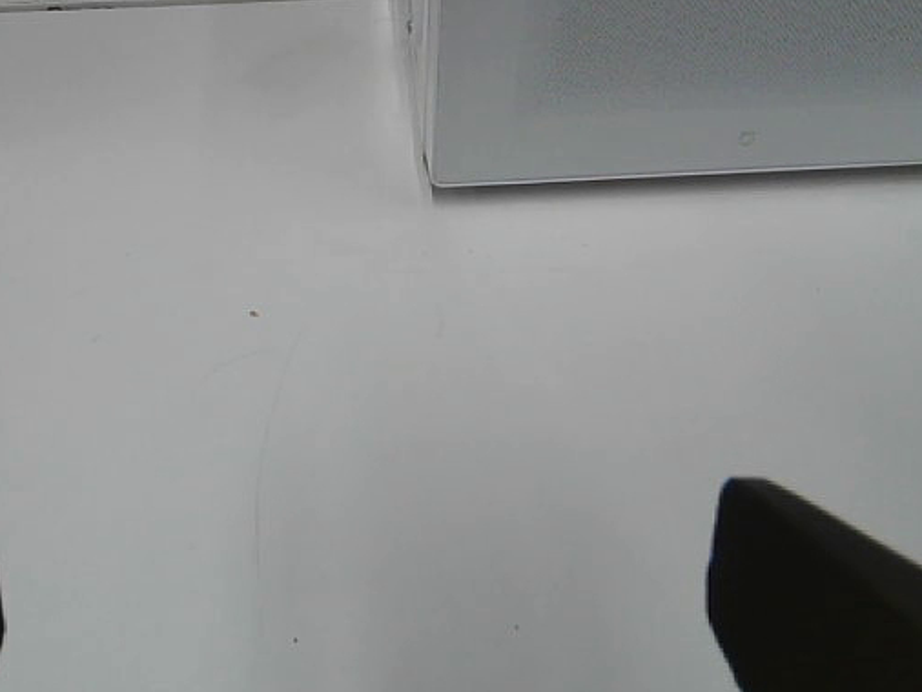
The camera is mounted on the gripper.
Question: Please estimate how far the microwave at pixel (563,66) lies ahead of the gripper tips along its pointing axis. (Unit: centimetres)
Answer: In the pointing direction, the distance still to close between the jaws and the microwave at pixel (563,66) is 39.9 centimetres.

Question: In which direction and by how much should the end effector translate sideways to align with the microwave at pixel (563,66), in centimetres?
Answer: Laterally, the microwave at pixel (563,66) lies away from the gripper tips by 11.6 centimetres to the right.

